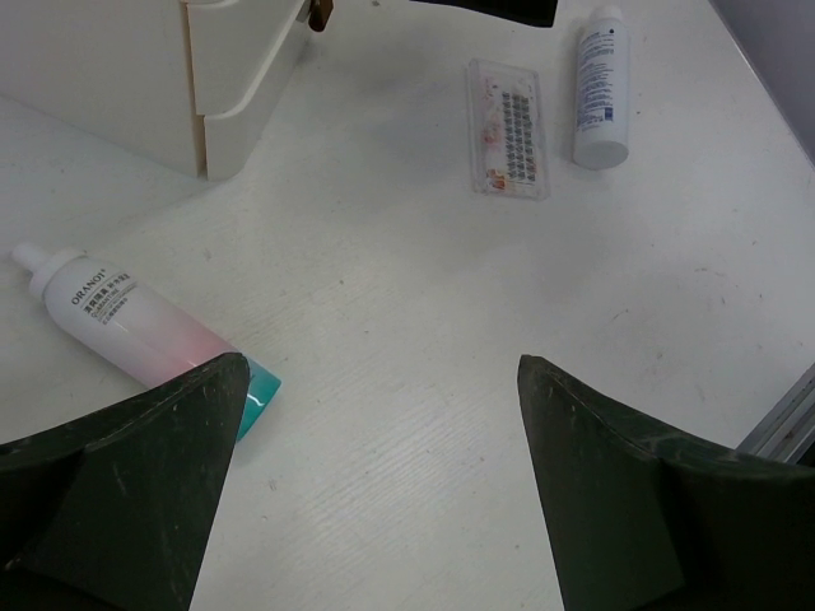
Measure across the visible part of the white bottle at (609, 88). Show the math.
Real size: about 4.2 cm
Edges: (576, 87), (628, 89)
Size in the image = sqrt((628 - 576)^2 + (89 - 87)^2) = 52 px
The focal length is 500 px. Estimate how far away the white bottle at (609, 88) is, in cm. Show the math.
Distance = focal length * real size / size in the image = 500 * 4.2 / 52 = 40.4 cm
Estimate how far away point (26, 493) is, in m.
0.06
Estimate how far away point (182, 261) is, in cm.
31.6
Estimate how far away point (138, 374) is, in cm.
26.8
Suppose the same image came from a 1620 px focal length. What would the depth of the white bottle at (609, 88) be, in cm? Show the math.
Distance = focal length * real size / size in the image = 1620 * 4.2 / 52 = 130.8 cm
